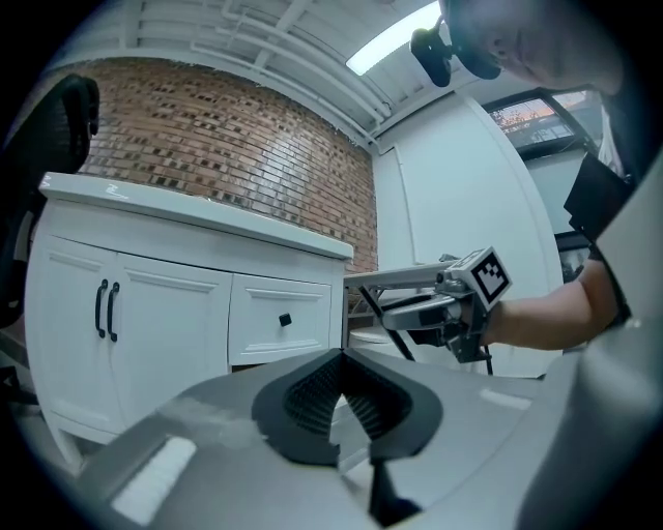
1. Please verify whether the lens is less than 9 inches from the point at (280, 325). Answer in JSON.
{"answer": false}
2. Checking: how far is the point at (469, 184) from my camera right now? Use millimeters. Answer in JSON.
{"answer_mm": 830}
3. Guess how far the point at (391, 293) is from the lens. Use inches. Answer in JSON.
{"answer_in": 44.5}
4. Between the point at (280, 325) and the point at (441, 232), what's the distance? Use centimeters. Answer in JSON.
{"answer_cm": 116.1}
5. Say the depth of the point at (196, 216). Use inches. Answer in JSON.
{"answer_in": 10.1}
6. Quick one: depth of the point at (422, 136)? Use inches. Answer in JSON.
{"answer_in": 42.9}
